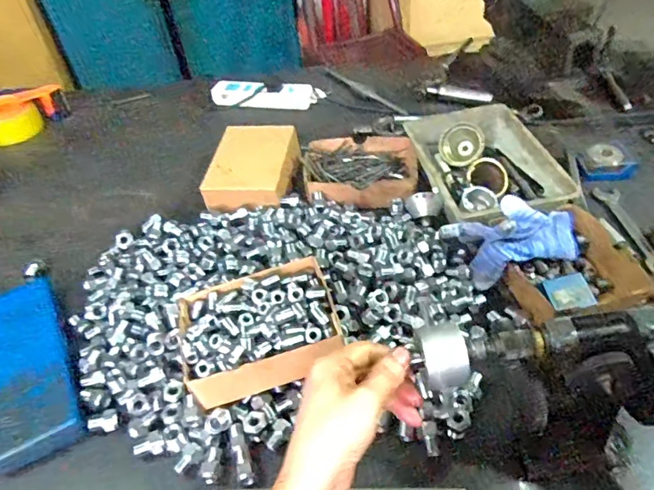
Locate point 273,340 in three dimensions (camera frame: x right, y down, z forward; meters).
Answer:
(-0.051, 0.091, 0.471)

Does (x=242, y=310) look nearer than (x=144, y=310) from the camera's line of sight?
Yes

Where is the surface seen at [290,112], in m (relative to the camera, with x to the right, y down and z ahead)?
(-0.073, -0.270, 0.998)

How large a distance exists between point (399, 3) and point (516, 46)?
1.11m

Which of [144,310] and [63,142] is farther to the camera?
[63,142]

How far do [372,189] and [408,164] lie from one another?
0.11m

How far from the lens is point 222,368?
464mm

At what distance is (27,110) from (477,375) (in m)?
1.02

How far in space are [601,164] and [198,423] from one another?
2.250ft

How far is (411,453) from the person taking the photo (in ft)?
1.57

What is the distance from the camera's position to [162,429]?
49.5 cm

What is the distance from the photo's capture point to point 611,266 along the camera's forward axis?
0.61 meters

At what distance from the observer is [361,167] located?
78.3cm

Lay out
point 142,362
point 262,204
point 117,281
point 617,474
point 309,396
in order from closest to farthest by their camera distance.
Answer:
point 309,396 < point 617,474 < point 142,362 < point 117,281 < point 262,204

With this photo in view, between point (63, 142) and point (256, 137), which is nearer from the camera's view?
point (256, 137)

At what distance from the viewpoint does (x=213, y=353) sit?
0.47 m

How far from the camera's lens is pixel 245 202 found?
28.70 inches

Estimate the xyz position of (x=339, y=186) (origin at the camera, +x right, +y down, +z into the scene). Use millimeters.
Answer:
(19, -87, 730)

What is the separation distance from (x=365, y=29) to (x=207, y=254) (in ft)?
5.13

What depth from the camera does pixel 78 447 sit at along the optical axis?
49.8cm

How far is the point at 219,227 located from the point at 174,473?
344 mm

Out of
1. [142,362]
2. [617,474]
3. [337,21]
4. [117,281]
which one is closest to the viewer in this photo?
[617,474]

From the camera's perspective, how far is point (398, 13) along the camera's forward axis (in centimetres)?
197.9
